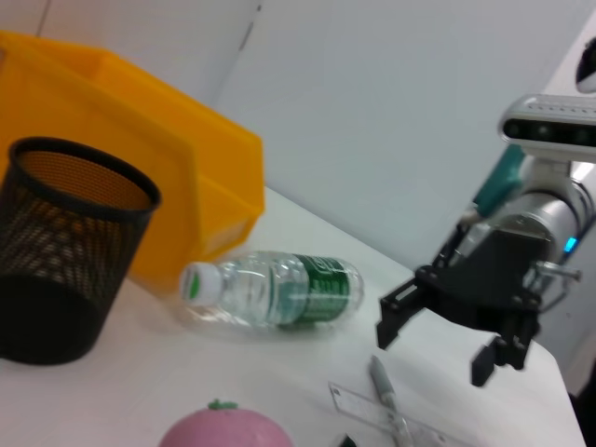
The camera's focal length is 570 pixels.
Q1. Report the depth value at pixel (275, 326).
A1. 47.8 cm.

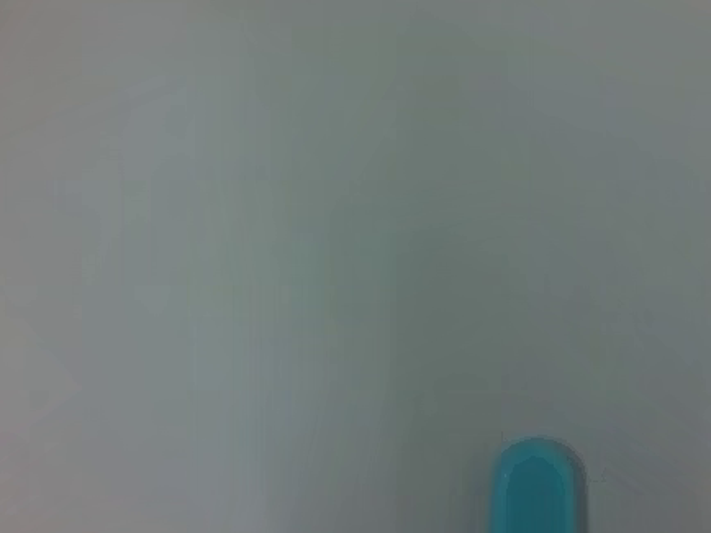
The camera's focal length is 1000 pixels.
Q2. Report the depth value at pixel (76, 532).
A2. 19.0 cm.

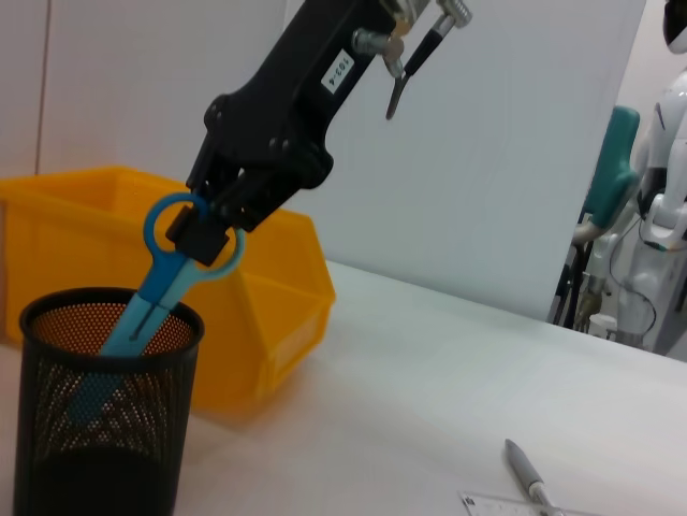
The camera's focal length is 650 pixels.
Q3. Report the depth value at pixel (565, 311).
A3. 216.7 cm.

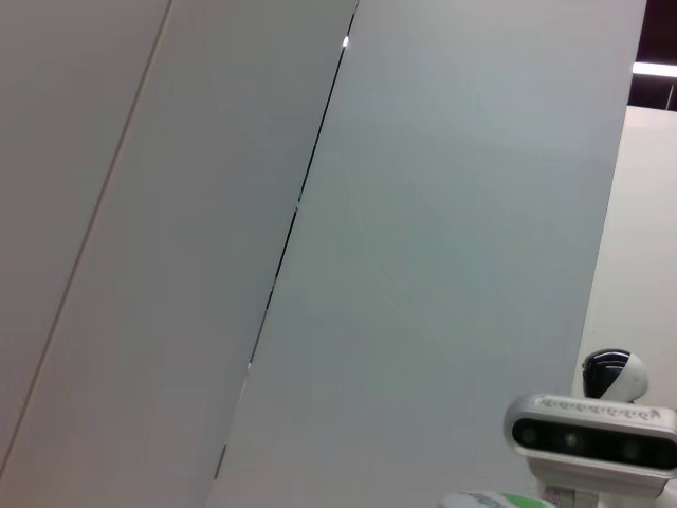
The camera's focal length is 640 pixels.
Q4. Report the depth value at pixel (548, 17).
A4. 87.9 cm.

